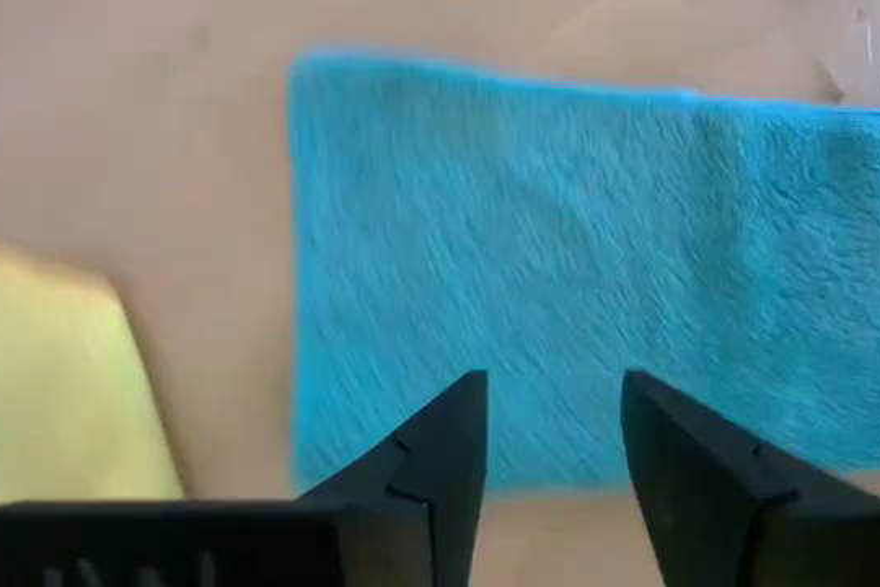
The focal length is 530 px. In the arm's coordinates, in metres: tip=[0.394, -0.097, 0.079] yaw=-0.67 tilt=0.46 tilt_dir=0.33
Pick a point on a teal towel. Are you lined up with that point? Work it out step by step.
Teal towel: at (631, 260)
Going straight down, the gripper lands at: (472, 359)
Offset right in the picture ≈ 0.060 m
Offset up in the picture ≈ 0.036 m
Picture right, in the arm's axes = (cos(yaw), sin(yaw)) = (cos(-0.67), sin(-0.67)) = (0.784, -0.621)
Picture up, in the arm's axes = (-sin(yaw), cos(yaw)) = (0.621, 0.784)
Move = offset right × picture right + offset up × picture up = 0.060 × (0.784, -0.621) + 0.036 × (0.621, 0.784) = (0.069, -0.009) m
Goal = tip + move = (0.394, -0.097) + (0.069, -0.009) = (0.463, -0.106) m
Distance to move = √(0.069² + (-0.009)²) = 0.070 m
Lined up (within 0.02 m)? 0.070 ≥ 0.02, so no
